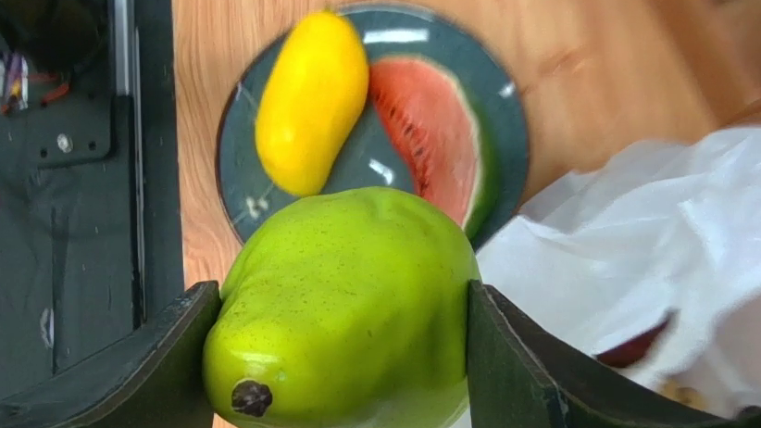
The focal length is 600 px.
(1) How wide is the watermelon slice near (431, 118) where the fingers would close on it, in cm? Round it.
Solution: 6 cm.
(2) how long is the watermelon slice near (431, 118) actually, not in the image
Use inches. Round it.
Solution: 5 in.
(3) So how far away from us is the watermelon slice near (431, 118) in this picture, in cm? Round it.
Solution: 38 cm.
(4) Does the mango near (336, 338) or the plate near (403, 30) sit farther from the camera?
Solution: The plate.
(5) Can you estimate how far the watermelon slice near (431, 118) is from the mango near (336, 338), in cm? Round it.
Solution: 29 cm.
